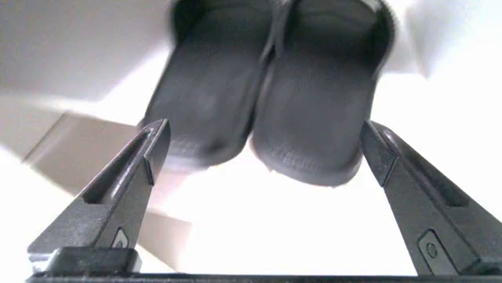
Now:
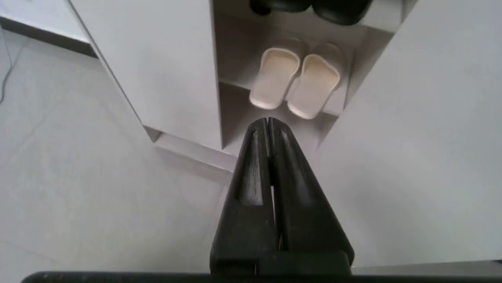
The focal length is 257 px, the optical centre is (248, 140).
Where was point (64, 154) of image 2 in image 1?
out of view
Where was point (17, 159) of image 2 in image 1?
out of view
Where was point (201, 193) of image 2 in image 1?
out of view
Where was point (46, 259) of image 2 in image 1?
out of view
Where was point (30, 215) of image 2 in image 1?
out of view
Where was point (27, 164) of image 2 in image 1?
out of view
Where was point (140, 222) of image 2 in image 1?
out of view
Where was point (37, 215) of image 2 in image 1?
out of view
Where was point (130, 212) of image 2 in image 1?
out of view
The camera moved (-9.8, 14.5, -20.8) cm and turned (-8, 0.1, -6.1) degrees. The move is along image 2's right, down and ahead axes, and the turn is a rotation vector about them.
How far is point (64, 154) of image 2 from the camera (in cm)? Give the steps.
Match in image 1: out of view, so can't triangulate
Estimated depth ≈ 94.4 cm
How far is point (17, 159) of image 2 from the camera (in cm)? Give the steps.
Match in image 1: out of view, so can't triangulate
Estimated depth ≈ 93.6 cm
